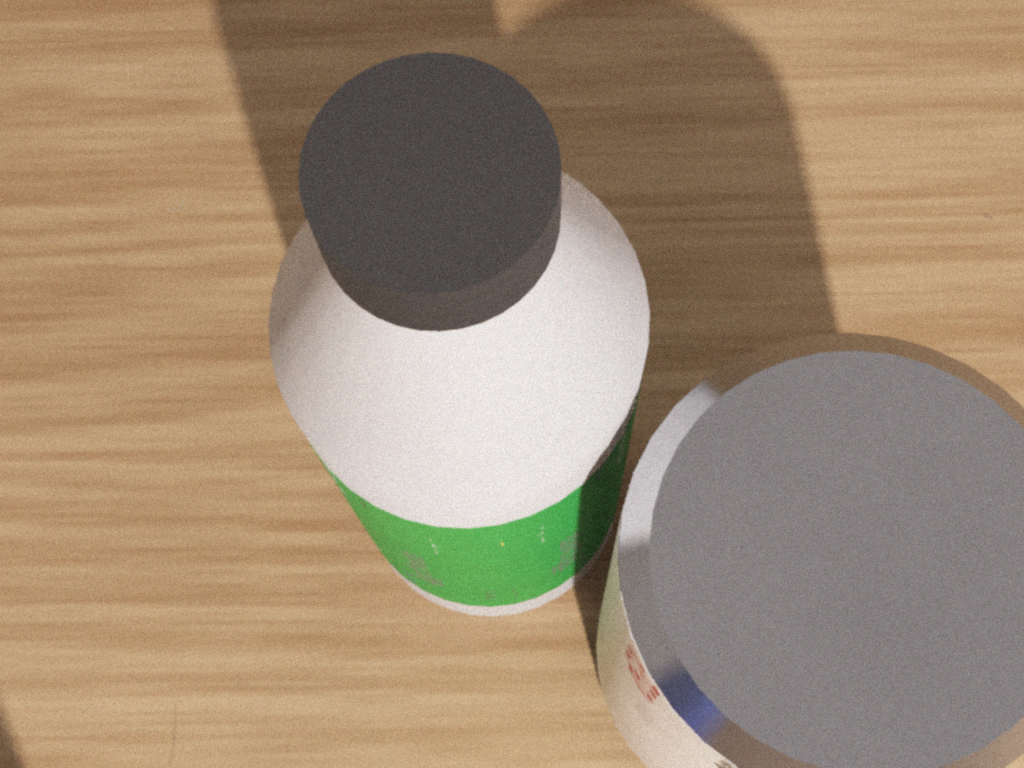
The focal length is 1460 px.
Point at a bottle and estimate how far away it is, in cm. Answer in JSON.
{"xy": [460, 333], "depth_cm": 18.0}
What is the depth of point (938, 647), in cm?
19.4
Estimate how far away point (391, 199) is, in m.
0.165
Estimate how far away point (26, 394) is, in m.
0.336
